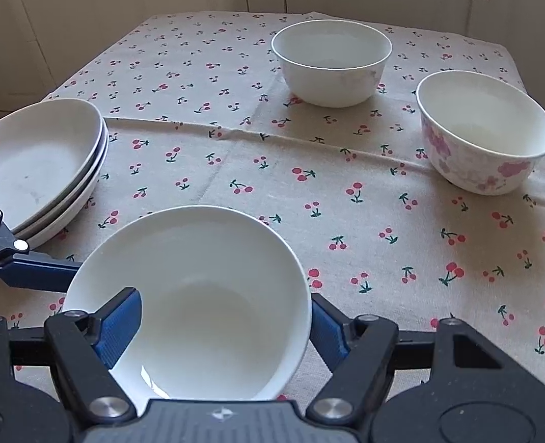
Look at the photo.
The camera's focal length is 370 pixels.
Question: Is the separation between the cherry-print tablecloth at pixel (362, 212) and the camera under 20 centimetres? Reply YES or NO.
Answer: NO

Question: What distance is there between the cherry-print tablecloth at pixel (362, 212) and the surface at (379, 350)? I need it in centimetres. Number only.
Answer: 17.1

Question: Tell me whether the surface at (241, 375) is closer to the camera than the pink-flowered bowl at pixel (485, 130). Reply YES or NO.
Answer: YES

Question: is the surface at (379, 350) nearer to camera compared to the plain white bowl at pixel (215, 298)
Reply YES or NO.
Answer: YES

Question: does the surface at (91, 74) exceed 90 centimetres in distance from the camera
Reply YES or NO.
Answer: NO

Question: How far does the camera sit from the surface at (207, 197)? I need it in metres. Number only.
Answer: 0.262

